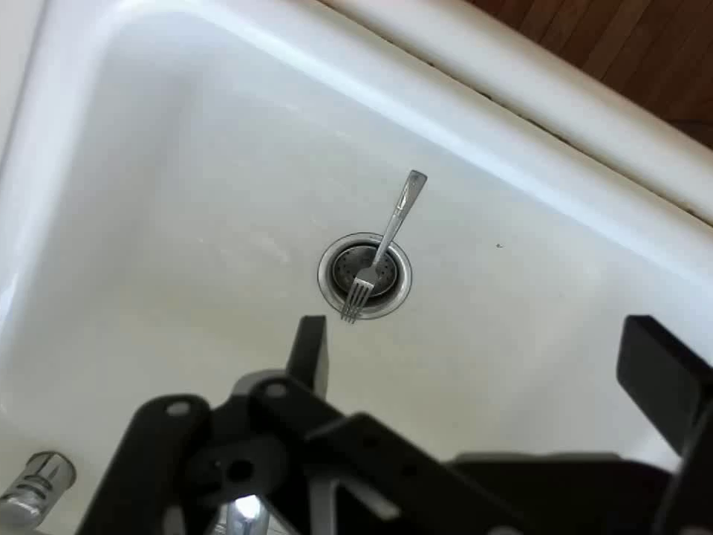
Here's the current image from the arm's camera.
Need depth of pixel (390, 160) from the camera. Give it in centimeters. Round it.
61
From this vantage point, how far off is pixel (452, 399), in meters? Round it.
0.72
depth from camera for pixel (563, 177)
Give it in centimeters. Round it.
42
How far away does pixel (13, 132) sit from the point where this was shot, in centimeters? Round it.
41
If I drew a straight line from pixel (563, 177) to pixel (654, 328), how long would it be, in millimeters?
306
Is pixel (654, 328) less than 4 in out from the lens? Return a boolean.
False
